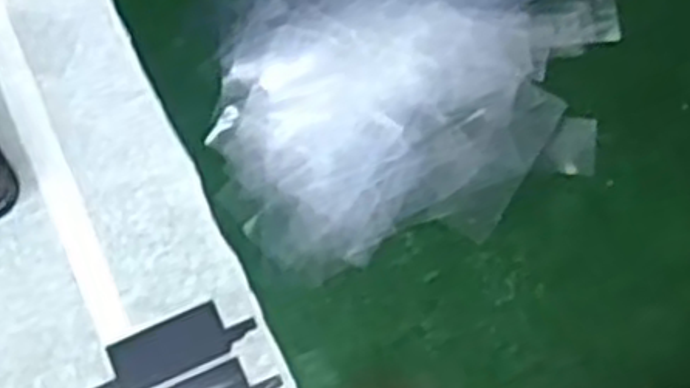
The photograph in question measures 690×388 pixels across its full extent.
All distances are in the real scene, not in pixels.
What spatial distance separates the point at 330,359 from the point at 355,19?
0.399 feet

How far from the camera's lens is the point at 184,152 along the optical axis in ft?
1.176

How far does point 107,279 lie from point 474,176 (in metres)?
0.128

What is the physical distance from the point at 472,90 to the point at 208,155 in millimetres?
95

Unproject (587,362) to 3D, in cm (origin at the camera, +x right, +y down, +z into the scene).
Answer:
(7.8, 5.5, 33.0)

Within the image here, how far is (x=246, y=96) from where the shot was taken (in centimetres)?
36.1

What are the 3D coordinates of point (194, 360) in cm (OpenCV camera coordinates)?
(-4.9, 5.4, 33.6)

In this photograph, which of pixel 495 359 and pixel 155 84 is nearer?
pixel 495 359

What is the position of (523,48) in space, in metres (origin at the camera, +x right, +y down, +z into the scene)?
(0.064, -0.052, 0.366)

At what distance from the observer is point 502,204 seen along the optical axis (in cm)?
34.9

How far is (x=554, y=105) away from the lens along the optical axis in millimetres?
359

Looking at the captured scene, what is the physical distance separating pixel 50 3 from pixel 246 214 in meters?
0.111

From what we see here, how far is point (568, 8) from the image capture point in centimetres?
37.0

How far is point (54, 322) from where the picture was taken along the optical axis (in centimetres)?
34.0

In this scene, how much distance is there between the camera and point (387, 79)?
362mm

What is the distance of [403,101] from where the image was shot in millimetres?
360

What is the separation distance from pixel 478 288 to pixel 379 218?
4.1cm

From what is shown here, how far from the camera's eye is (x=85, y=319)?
341 millimetres

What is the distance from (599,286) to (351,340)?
84 millimetres
